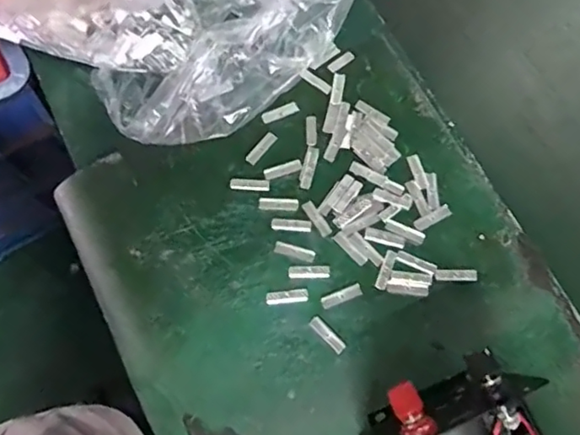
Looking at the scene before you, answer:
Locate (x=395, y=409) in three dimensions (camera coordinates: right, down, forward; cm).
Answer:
(5.7, 10.3, 29.8)

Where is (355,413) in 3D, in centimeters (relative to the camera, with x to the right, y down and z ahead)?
(4.5, 13.5, 38.3)

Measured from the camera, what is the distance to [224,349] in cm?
40.1

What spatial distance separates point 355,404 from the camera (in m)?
0.385

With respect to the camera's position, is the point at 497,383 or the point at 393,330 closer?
the point at 497,383

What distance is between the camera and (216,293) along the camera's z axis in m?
0.414

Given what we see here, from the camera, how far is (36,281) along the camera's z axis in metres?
1.221

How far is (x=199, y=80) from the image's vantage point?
0.437 meters

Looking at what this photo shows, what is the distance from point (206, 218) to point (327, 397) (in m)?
0.160

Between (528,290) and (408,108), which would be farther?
(408,108)

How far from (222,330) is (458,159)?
227mm

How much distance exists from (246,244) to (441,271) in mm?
148

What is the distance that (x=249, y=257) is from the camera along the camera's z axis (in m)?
0.422

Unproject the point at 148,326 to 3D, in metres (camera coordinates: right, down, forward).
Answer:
(-0.103, 0.080, 0.411)

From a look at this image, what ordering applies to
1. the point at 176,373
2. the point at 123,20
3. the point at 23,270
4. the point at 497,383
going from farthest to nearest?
1. the point at 23,270
2. the point at 123,20
3. the point at 176,373
4. the point at 497,383

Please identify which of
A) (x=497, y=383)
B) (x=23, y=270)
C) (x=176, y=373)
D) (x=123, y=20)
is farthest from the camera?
(x=23, y=270)

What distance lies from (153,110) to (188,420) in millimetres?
230

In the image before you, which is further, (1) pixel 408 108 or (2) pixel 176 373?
(1) pixel 408 108

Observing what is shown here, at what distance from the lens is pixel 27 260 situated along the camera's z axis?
4.017 ft

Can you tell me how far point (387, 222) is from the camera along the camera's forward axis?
16.78 inches

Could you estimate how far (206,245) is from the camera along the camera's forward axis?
0.426m

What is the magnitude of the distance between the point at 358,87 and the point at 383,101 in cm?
2.4

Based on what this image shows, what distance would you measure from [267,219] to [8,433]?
282 millimetres
